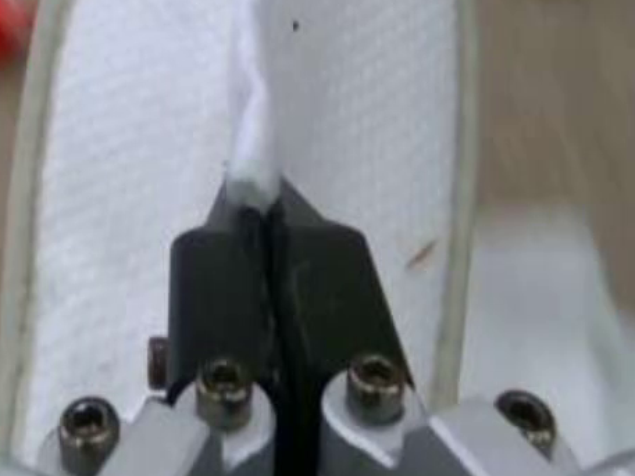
Question: distance from camera to pixel (10, 99)?
(a) 96.8 centimetres
(b) 288.1 centimetres
(c) 167.0 centimetres
(d) 56.1 centimetres
Answer: d

Question: distance from camera to pixel (548, 129)?
(a) 11.0 centimetres
(b) 23.1 centimetres
(c) 5.2 centimetres
(d) 48.8 centimetres
Answer: d

Question: distance from camera to pixel (607, 242)?
(a) 43.1 centimetres
(b) 12.6 centimetres
(c) 23.3 centimetres
Answer: a

Question: distance from camera to pixel (632, 13)?
(a) 30.8 centimetres
(b) 55.1 centimetres
Answer: b

Question: distance from camera to pixel (571, 111)?
(a) 72.1 centimetres
(b) 49.7 centimetres
(c) 34.2 centimetres
Answer: b

Question: distance from camera to pixel (602, 371)?
(a) 71.4 centimetres
(b) 144.7 centimetres
(c) 35.2 centimetres
(d) 293.3 centimetres
Answer: c

Question: Tell me the distance between the camera and pixel (581, 74).
(a) 18.5 centimetres
(b) 30.9 centimetres
(c) 11.0 centimetres
(d) 51.8 centimetres
Answer: d

